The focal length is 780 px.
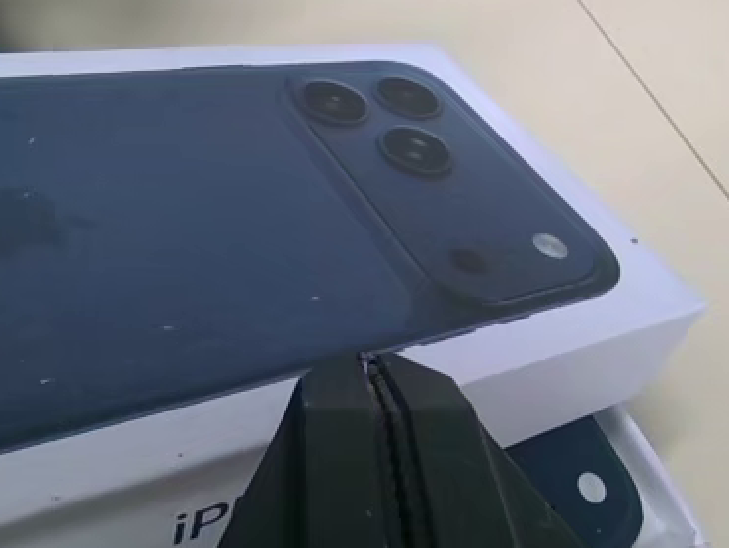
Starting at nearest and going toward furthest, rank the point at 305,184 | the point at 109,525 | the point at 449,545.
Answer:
the point at 449,545 → the point at 109,525 → the point at 305,184

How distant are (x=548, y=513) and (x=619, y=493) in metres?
0.096

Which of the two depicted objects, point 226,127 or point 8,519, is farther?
point 226,127

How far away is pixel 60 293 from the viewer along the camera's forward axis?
100 mm

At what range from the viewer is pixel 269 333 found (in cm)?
10.8

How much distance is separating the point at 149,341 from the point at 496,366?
2.08 inches

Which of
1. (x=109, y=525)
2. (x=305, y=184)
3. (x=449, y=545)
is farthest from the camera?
(x=305, y=184)

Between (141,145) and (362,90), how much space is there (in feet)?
0.182

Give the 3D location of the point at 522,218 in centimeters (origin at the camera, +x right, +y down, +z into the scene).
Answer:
(3.0, -1.0, 15.3)

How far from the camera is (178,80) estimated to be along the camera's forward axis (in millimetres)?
147

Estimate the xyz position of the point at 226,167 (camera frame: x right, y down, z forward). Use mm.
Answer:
(-24, -18, 134)

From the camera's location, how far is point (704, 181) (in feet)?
0.875

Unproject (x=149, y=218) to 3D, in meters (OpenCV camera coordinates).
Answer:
(-0.033, -0.008, 0.117)

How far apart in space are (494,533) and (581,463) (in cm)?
9.8

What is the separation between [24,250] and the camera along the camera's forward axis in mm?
104

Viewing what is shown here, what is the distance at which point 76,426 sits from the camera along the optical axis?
8.8 cm

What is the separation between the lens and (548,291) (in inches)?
5.46

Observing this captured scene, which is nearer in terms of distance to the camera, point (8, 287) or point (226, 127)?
point (8, 287)

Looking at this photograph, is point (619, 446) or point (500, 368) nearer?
point (500, 368)

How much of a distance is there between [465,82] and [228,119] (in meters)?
0.067

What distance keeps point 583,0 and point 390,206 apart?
0.201 meters

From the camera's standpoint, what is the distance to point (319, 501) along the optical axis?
65 millimetres

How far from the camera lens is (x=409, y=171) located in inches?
5.98
